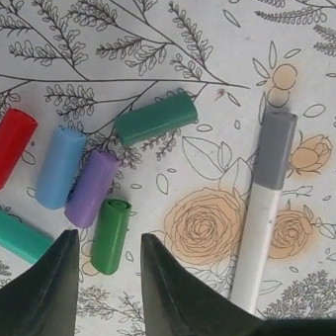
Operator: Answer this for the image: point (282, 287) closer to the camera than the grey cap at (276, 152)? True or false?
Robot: false
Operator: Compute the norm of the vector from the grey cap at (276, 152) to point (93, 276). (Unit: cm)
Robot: 9.5
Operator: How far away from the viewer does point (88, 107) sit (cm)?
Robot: 16.1
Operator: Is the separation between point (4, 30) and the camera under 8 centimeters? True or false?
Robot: false
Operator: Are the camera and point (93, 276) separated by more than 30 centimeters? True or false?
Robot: false
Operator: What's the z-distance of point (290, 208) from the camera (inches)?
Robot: 7.9
